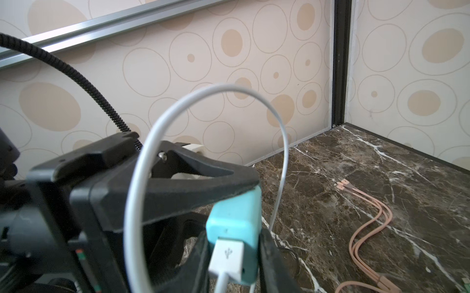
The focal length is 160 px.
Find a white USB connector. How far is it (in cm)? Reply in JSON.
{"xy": [226, 256], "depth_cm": 7.4}
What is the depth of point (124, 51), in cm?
37.1
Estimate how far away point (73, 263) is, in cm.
8.1
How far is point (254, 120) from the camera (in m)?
0.541
